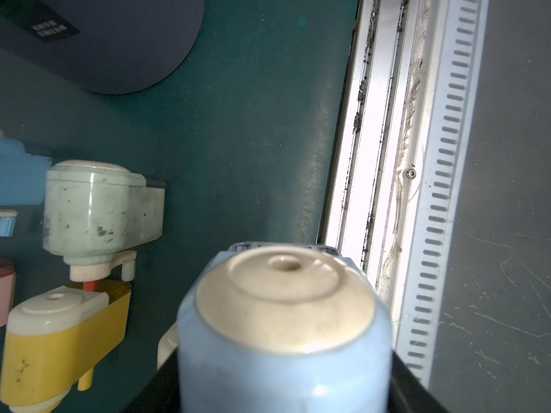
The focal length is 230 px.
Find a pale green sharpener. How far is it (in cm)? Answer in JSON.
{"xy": [104, 204], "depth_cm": 16.8}
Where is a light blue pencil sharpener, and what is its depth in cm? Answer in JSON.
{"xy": [17, 174], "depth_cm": 21.4}
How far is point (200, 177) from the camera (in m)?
0.25
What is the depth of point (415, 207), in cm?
24.0
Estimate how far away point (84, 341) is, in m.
0.19
